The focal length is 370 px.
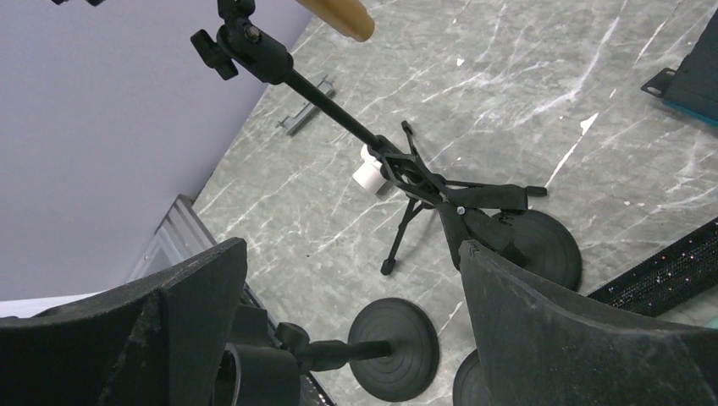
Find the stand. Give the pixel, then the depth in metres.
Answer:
(334, 110), 0.250 metres

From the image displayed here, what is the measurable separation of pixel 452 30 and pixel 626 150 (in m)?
0.27

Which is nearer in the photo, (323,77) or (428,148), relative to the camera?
(428,148)

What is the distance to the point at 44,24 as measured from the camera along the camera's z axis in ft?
1.54

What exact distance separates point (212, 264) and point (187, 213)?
639 millimetres

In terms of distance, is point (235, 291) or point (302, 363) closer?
point (235, 291)

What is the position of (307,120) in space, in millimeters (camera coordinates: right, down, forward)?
(-94, -131, 594)

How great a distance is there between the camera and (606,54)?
38.7 cm

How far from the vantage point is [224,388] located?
0.660ft

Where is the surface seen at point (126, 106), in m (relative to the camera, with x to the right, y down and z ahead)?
(-0.379, -0.150, 0.577)

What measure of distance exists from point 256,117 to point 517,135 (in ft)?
1.49

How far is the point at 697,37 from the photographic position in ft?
1.15

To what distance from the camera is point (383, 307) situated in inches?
16.69

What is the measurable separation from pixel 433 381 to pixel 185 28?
61.5 cm

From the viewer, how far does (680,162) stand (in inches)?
12.92

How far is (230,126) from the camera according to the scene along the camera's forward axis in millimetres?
714

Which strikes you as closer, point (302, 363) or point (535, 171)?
point (302, 363)

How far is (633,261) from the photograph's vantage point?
1.069 feet
